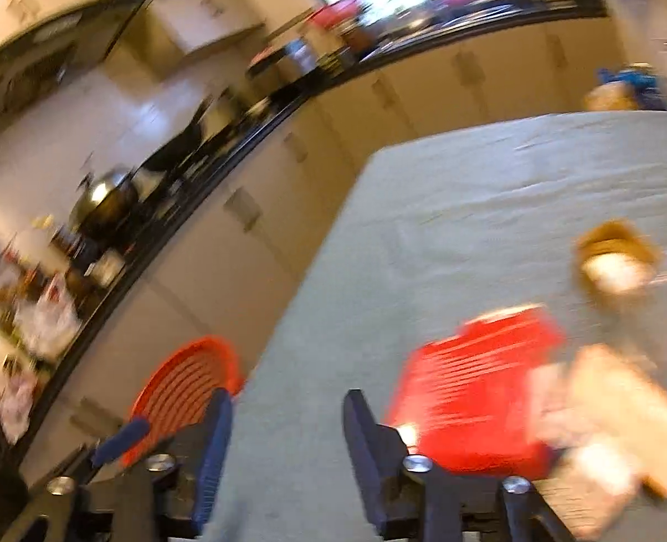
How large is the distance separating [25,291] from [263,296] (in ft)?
2.57

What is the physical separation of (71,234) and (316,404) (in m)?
0.91

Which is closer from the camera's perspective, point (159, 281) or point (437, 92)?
point (159, 281)

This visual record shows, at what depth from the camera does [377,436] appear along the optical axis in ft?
0.29

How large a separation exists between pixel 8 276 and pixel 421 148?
53.03 inches

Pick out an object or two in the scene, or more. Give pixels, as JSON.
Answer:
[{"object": "round cup", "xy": [616, 265]}]

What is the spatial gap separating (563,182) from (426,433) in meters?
0.32

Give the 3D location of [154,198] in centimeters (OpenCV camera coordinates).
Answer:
(-69.0, -30.2, 118.4)

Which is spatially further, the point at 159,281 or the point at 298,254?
the point at 298,254

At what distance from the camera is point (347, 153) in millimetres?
1660

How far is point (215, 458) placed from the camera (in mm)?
79

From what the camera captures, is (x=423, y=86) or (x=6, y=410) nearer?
(x=6, y=410)

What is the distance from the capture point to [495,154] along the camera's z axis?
411 millimetres

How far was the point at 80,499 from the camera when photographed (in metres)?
0.05

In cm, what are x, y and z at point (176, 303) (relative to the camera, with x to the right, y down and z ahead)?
(-43.5, 8.5, 87.0)

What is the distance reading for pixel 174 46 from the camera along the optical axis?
1201 millimetres

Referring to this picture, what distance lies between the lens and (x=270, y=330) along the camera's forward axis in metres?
1.15

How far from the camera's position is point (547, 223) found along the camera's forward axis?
28.5cm
